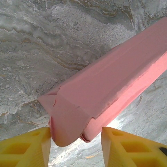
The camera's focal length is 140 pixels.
fingertips to the box @ (110, 87) along approach axis:
1.3 cm
claw alignment to the box @ (110, 87):
Right: 2.3 cm and up: 3.0 cm
